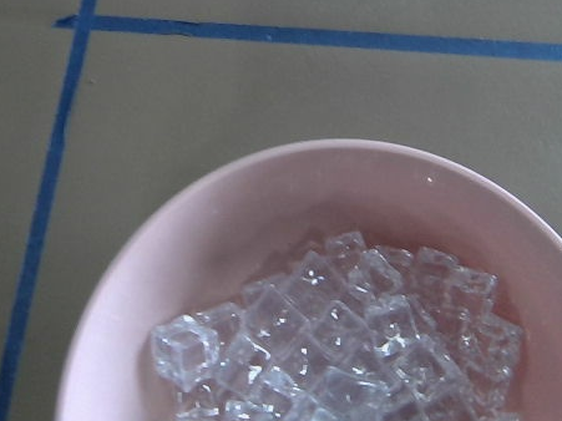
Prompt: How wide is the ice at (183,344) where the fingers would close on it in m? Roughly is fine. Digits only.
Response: 0.03

